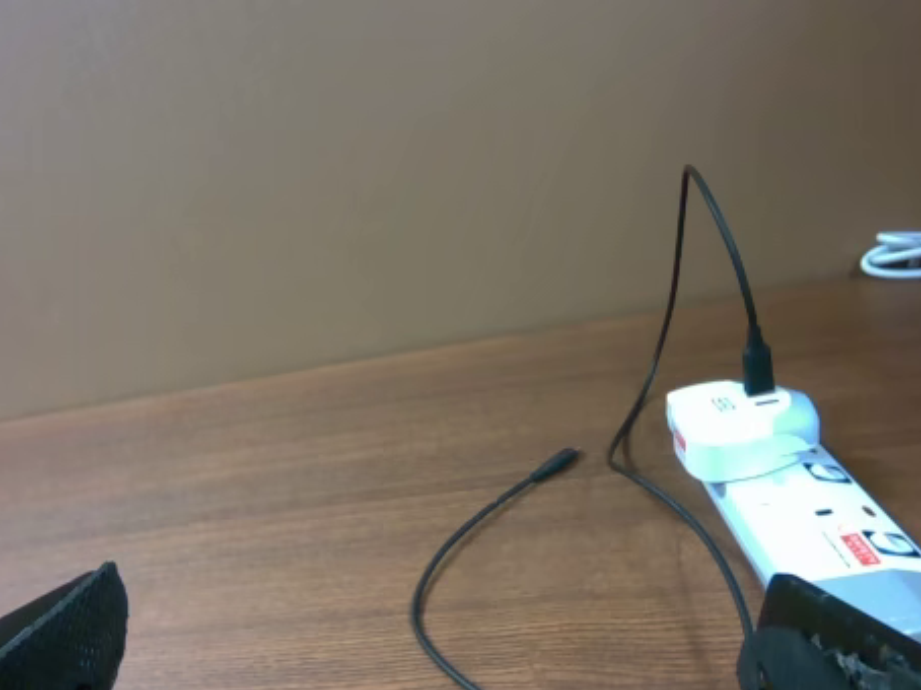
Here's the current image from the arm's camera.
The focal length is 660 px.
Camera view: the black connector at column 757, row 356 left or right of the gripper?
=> right
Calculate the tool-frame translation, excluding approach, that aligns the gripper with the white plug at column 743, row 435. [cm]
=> right by 15.0 / down by 9.8
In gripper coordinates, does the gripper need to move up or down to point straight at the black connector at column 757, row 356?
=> down
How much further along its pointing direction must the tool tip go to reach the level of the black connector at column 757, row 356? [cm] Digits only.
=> 23.9
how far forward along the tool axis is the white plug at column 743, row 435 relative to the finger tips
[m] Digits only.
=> 0.214
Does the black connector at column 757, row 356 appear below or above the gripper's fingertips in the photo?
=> above
